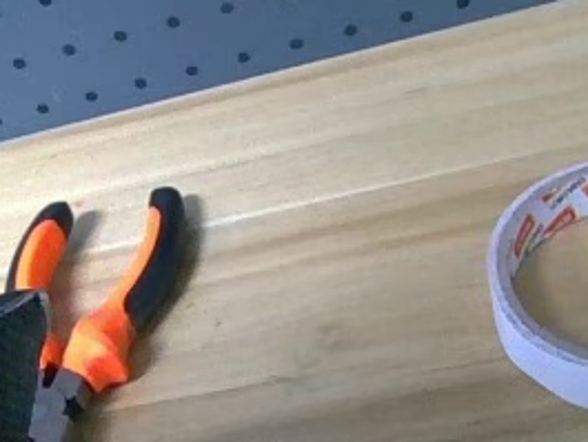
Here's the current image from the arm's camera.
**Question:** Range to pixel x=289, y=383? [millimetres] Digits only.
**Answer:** 273

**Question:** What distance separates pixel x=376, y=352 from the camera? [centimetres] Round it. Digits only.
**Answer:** 27

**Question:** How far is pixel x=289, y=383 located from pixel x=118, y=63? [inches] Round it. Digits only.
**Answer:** 9

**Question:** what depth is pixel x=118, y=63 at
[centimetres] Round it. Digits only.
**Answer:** 43

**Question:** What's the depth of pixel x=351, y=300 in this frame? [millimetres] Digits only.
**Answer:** 294

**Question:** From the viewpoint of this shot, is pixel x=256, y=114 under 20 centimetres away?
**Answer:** nope

